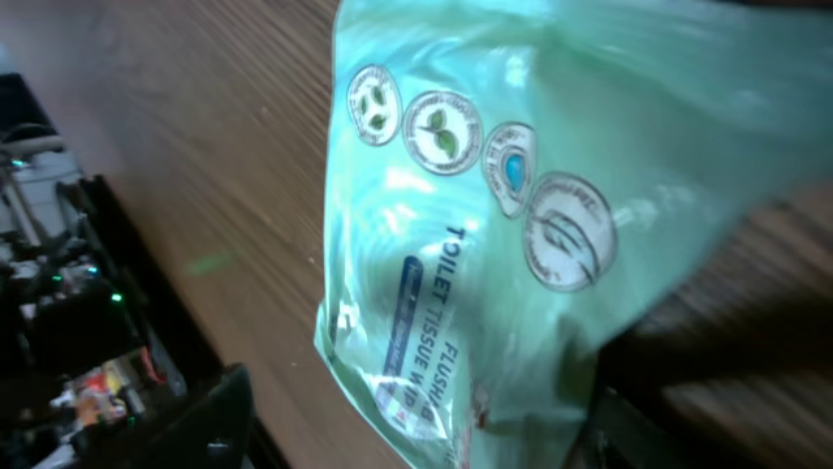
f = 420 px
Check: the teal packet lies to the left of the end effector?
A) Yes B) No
B)

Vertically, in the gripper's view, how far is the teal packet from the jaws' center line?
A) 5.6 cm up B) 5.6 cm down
A)

